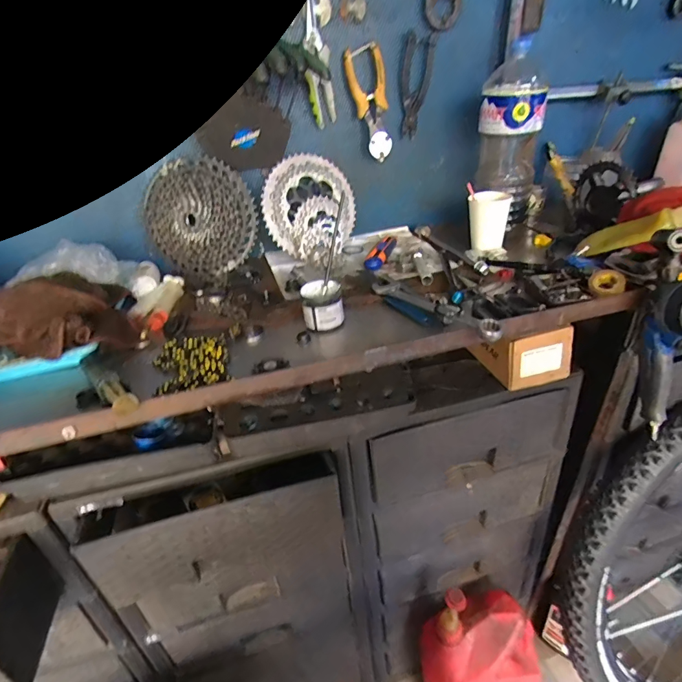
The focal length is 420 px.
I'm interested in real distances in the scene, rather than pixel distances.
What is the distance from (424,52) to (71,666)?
1.102m

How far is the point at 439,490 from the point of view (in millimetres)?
679

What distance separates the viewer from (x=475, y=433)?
24.69 inches

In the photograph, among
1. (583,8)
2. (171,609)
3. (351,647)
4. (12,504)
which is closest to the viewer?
(12,504)

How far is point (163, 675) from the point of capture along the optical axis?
0.706 m

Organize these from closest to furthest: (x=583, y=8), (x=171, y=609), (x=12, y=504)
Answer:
(x=12, y=504)
(x=171, y=609)
(x=583, y=8)

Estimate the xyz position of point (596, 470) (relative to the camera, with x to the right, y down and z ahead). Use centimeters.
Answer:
(45.7, 23.1, 75.3)

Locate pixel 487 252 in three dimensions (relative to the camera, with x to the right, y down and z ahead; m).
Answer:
(0.252, -0.152, 0.725)

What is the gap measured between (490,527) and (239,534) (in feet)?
1.569

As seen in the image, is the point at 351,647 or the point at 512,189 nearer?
the point at 512,189

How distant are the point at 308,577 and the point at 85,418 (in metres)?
0.459

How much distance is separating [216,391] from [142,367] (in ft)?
0.562

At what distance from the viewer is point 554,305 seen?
1.719 feet

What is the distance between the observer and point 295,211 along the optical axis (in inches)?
28.19

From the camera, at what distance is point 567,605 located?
0.703 m

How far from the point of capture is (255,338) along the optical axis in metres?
0.555

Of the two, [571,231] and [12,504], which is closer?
[12,504]

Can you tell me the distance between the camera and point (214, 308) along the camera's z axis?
61.9 centimetres

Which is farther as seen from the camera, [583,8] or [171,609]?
[583,8]

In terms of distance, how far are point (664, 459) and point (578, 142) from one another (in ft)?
2.014

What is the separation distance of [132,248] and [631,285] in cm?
80.1

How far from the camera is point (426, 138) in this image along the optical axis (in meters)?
0.754

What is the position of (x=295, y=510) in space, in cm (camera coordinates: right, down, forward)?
(-5.9, 21.8, 54.1)
